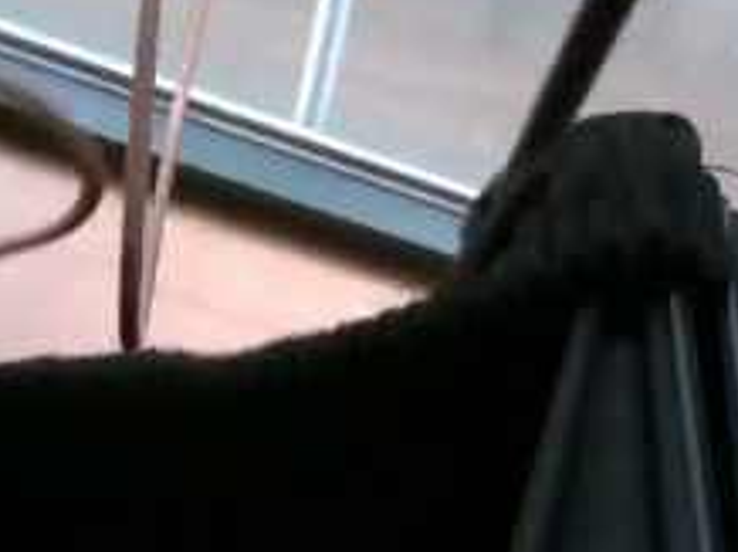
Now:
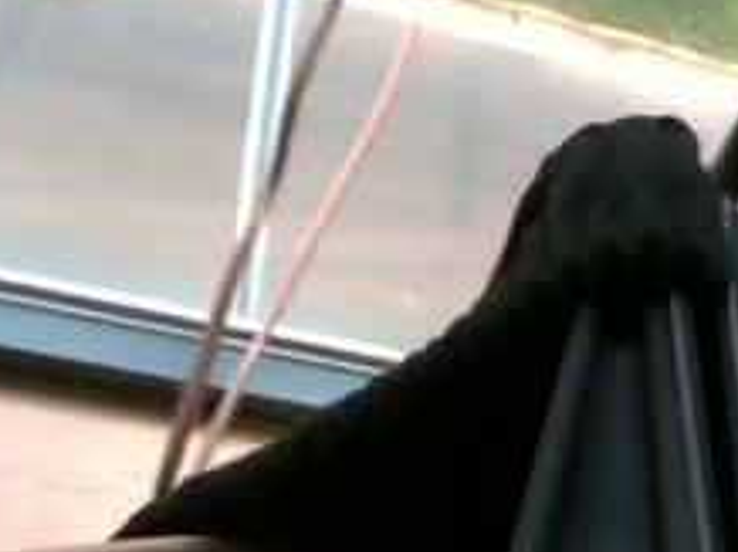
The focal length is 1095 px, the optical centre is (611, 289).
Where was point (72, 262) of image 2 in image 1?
[86, 25]
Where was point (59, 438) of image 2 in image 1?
[48, 201]
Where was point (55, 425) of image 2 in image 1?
[46, 187]
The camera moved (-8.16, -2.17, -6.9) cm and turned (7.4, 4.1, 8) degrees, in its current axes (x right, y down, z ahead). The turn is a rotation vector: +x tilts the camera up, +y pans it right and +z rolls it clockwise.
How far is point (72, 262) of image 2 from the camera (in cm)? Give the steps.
Same point in image 1: (86, 25)
Lens distortion: small
With the camera's turn undone = (86, 25) rotated by (-7.4, -4.1, -8) degrees = (-26, 245)
Parallax in x = -26 - 72 = -98 px
Pixels from centre = -26 - 611 = -637 px
Depth = (focal length × move right - pixels from centre × move ahead) / parallax = (1095 × (-8.16) - (-637) × (-6.9)) / (-98) = (-8935.2 - 4395.3) / (-98) = -13330.5 / (-98) = 136.0 cm
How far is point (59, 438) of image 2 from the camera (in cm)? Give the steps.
Same point in image 1: (48, 201)
Lens distortion: small
With the camera's turn undone = (48, 201) rotated by (-7.4, -4.1, -8) degrees = (-54, 430)
Parallax in x = -54 - 59 = -113 px
Pixels from centre = -54 - 611 = -665 px
Depth = (focal length × move right - pixels from centre × move ahead) / parallax = (1095 × (-8.16) - (-665) × (-6.9)) / (-113) = (-8935.2 - 4588.5) / (-113) = -13523.7 / (-113) = 119.7 cm
